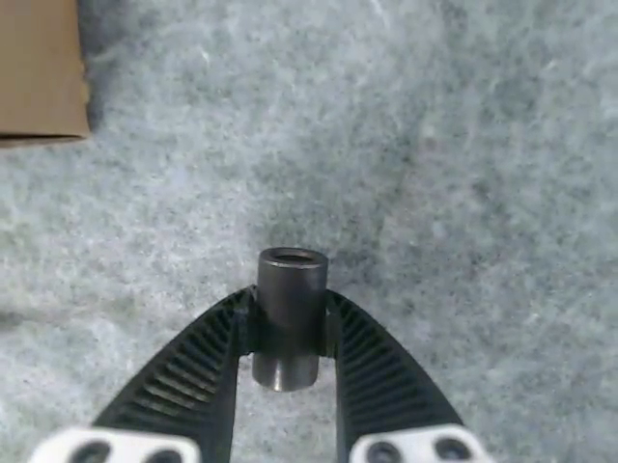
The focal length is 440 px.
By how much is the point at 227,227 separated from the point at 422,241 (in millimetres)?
58

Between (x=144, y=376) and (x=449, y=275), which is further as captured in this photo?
(x=449, y=275)

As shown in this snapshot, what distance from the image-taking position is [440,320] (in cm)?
13.2

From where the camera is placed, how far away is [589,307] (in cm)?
12.9

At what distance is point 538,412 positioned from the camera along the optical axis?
136 millimetres

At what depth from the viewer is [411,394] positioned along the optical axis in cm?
8.8

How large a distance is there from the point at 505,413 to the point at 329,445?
56 mm

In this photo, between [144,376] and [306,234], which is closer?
[144,376]

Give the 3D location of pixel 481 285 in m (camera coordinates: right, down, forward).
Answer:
(0.052, 0.017, 0.130)

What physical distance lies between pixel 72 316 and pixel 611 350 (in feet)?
0.55

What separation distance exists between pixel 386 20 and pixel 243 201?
0.06 meters

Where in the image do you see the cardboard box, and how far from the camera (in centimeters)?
(39, 68), 10.7 centimeters

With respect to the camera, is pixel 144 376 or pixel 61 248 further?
pixel 61 248

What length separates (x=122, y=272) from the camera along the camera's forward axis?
0.446 ft

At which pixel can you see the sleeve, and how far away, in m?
(292, 290), 0.111 m

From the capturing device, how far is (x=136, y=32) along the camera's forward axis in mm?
122

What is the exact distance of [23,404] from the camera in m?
0.15

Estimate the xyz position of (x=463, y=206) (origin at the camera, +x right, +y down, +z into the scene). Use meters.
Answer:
(0.045, -0.006, 0.126)

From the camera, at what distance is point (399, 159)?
0.12m
